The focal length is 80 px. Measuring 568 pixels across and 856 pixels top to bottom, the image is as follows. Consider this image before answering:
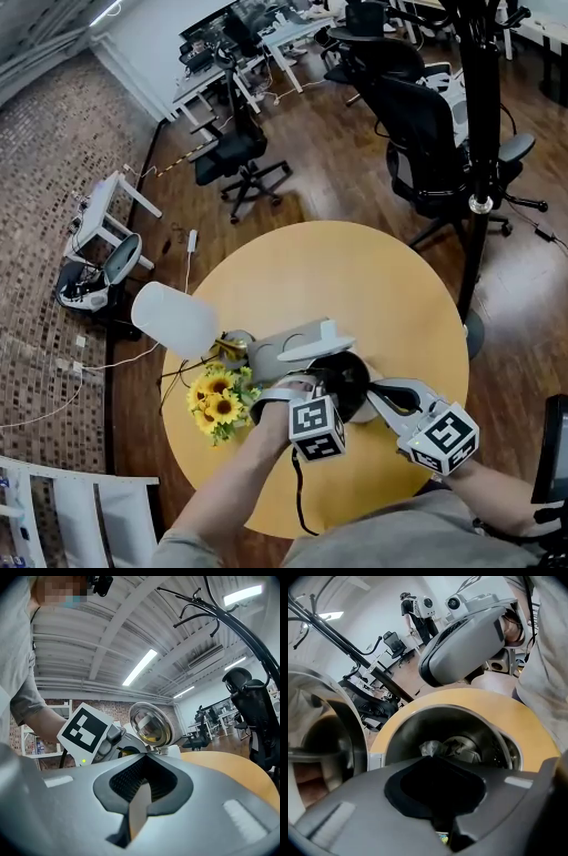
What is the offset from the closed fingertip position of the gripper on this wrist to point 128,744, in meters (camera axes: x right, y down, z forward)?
(-0.026, 0.009, 0.061)

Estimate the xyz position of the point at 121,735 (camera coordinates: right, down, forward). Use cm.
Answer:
(-3.5, 3.6, 15.1)

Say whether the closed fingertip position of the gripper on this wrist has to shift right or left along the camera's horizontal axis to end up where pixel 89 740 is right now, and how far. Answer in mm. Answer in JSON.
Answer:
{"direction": "left", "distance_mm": 76}

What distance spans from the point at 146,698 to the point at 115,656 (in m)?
2.36

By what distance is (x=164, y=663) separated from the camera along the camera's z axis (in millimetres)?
2162

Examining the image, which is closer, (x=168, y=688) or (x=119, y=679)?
(x=119, y=679)

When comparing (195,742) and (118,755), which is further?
(195,742)

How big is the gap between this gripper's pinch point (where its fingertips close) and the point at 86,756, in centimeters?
7.9

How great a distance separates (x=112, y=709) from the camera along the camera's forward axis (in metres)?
2.72

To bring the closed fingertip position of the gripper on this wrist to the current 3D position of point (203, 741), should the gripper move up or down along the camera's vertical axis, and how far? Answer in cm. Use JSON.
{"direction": "down", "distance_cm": 47.2}

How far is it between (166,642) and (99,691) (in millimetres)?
2315

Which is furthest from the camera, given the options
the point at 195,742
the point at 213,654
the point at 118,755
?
the point at 213,654

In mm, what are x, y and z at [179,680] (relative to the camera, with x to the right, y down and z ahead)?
(1692, -1545, 3225)

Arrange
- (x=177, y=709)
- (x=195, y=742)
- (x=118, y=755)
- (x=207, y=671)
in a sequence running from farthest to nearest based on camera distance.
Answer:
(x=177, y=709) → (x=207, y=671) → (x=195, y=742) → (x=118, y=755)

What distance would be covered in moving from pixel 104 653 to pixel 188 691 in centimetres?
477.3

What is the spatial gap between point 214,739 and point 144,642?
12.358 ft

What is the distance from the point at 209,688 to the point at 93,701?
17.697 feet

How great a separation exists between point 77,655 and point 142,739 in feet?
7.83

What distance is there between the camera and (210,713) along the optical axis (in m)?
3.68

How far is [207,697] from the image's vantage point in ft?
12.01

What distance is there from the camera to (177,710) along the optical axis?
196.24 inches

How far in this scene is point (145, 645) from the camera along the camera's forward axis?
1.68 metres

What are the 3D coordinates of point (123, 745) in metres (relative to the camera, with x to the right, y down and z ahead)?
(-0.034, 0.059, 0.164)

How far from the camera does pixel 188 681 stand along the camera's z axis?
3.72 m

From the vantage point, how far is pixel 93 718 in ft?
0.41

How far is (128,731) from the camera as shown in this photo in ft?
1.74
